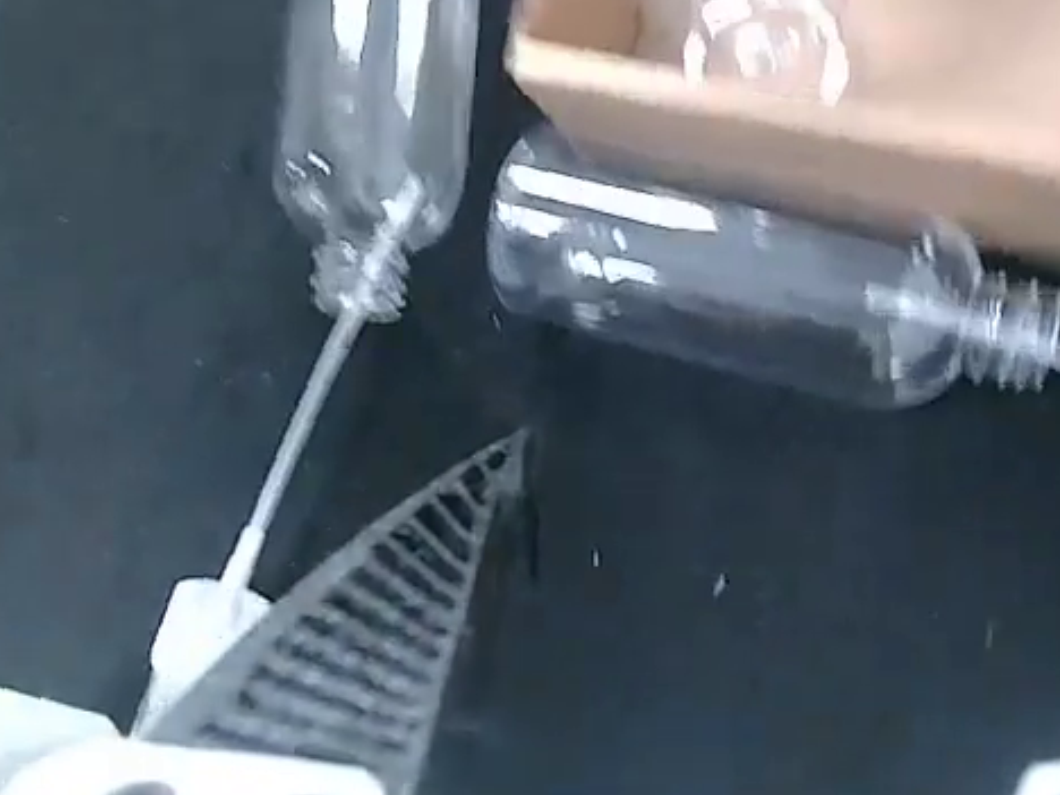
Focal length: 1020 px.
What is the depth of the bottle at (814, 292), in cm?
21.6
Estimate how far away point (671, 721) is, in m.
0.221
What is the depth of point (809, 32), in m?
0.244
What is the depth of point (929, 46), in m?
0.237
